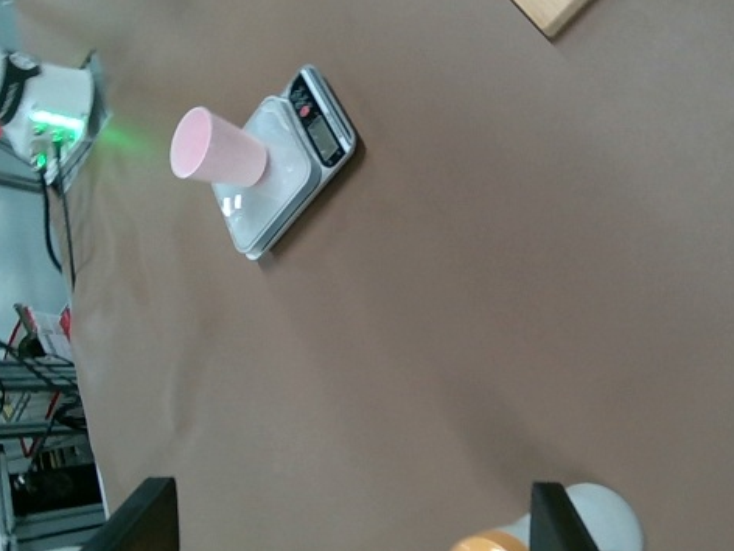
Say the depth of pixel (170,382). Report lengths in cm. Approximately 83.9 centimeters.
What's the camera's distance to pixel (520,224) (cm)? Approximately 50.6 centimeters.
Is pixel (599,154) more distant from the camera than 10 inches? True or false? True.
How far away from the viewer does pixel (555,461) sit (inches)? Approximately 18.0 inches.
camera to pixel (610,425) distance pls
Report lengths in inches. Approximately 17.0 inches.
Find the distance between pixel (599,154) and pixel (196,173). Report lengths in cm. Approximately 40.0 centimeters.
